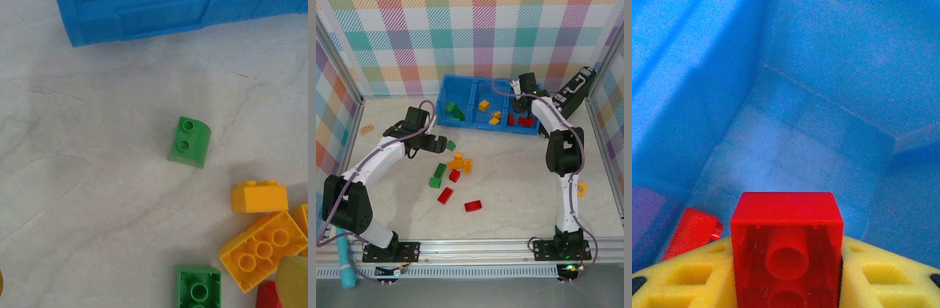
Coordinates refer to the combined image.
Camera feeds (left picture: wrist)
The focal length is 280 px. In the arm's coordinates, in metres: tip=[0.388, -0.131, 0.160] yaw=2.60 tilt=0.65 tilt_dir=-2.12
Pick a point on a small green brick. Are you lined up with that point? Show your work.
Small green brick: pixel (189, 142)
Going straight down, the gripper lands at: (136, 242)
Error right in the image ~ 0.041 m
Error up in the image ~ 0.077 m
Image right, in the arm's axes = (cos(yaw), sin(yaw)) = (cos(2.60), sin(2.60)) = (-0.857, 0.516)
Image up, in the arm's axes = (-sin(yaw), cos(yaw)) = (-0.516, -0.857)
Move = error right * image right + error up * image up = 0.041 * (-0.857, 0.516) + 0.077 * (-0.516, -0.857) = (-0.075, -0.045) m
Target = tip + move = (0.388, -0.131) + (-0.075, -0.045) = (0.313, -0.176) m
Length of the move = sqrt((-0.075)**2 + (-0.045)**2) = 0.087 m
Lined up (within 0.02 m)? 0.087 >= 0.02, so no
